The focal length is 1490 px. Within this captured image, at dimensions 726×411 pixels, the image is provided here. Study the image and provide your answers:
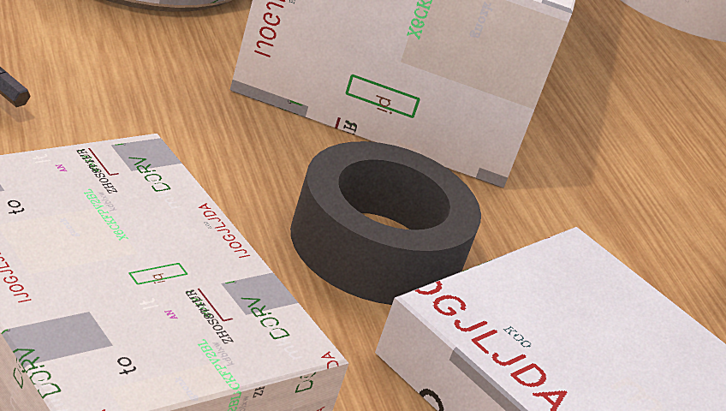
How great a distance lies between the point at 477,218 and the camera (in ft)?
1.352

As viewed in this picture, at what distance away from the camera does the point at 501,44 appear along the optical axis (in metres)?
0.440

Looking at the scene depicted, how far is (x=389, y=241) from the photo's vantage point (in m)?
0.393

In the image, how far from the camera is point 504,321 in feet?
1.232

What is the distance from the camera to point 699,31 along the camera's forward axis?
597 millimetres

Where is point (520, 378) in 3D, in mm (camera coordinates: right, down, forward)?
(38, 42, 359)

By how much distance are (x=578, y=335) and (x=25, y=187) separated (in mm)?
142

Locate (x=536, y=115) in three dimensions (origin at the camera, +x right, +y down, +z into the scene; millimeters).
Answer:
(59, -31, 509)

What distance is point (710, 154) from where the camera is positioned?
1.705 feet

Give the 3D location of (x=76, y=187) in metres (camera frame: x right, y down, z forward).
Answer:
(-0.069, -0.004, 0.360)

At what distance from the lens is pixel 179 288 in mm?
339

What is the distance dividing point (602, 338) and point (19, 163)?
152 mm

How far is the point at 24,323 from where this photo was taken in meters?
0.316

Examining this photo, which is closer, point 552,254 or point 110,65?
point 552,254

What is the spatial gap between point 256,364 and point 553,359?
82mm

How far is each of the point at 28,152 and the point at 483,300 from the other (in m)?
0.119

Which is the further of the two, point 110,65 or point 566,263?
point 110,65

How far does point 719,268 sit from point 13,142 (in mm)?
215

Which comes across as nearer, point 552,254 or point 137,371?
point 137,371

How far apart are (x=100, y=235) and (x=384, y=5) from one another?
13.3 cm

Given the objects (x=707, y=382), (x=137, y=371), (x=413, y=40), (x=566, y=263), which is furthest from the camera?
(x=413, y=40)

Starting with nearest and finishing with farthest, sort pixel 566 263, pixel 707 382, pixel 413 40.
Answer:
pixel 707 382 < pixel 566 263 < pixel 413 40

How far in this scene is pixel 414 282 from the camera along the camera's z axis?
399 millimetres
